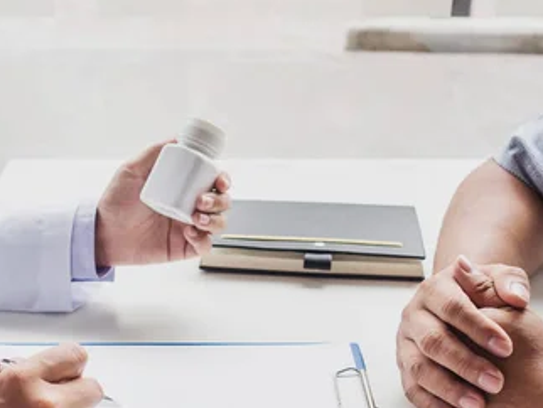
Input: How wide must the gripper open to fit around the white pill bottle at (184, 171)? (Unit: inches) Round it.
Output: I'd say 2in.
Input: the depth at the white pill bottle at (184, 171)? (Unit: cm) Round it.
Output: Looks like 107cm.
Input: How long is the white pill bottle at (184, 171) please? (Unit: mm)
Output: around 79mm
